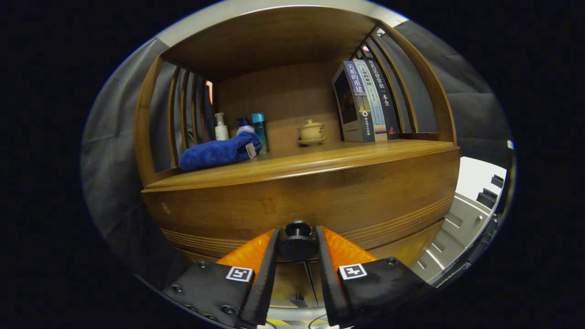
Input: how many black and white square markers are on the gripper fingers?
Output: there are two markers.
Input: does the dark round drawer knob at (297, 241) sit closer to the lens than the white pump bottle at (220, 128) does
Reply YES or NO.
Output: YES
Input: Do you think the point at (312, 142) or the folded blue towel at (219, 153) is closer to the camera?
Output: The folded blue towel
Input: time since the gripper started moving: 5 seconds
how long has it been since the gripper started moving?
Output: 5 seconds
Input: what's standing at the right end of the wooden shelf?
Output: it's a row of books standing upright.
Input: Which has the larger depth value, the blue bottle at (259, 130) or point (231, 258)?
Output: The blue bottle at (259, 130)
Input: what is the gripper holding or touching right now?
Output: it's around the dark round knob, maybe touching it
